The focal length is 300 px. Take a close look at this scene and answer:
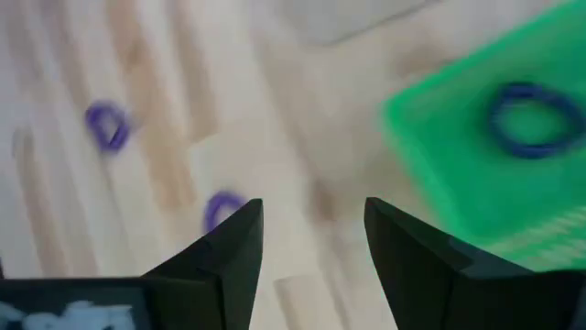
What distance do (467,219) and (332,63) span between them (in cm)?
14.1

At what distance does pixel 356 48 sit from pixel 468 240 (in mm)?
151

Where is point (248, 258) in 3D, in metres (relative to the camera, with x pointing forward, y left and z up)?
(0.081, 0.012, -0.025)

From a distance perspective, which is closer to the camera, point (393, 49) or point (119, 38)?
point (393, 49)

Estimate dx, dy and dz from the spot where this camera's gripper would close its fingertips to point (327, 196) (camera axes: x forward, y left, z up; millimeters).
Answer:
(113, -16, -6)

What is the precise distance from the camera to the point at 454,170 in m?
0.20

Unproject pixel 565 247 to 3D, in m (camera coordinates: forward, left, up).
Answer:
(0.175, -0.162, -0.049)

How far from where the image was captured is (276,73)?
234mm

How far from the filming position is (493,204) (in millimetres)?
188

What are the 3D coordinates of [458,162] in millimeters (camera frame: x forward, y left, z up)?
(194, -109, 1)

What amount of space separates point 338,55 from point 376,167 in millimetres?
87

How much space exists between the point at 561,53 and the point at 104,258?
1.296 ft

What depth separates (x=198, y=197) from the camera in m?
0.26

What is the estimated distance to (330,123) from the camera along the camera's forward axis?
22.1 cm

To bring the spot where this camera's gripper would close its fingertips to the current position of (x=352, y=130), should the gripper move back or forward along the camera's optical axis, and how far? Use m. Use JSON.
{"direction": "forward", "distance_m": 0.107}

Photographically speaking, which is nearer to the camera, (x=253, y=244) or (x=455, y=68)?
(x=253, y=244)

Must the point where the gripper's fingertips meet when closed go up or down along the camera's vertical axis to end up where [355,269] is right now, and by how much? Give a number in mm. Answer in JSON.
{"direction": "down", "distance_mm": 58}

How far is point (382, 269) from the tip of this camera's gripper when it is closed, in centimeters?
2.9

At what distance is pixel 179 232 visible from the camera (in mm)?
262

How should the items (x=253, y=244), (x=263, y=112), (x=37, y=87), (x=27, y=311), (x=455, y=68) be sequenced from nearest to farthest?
(x=27, y=311) → (x=253, y=244) → (x=455, y=68) → (x=263, y=112) → (x=37, y=87)

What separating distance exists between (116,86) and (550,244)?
0.36 metres

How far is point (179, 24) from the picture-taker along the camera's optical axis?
26.2 cm

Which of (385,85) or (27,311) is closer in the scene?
(27,311)

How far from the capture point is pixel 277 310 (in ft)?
0.77

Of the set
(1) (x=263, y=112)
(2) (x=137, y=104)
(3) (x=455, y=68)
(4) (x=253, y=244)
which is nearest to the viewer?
(4) (x=253, y=244)

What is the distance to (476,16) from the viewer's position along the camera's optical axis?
0.19 metres

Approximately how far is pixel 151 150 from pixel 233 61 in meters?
0.11
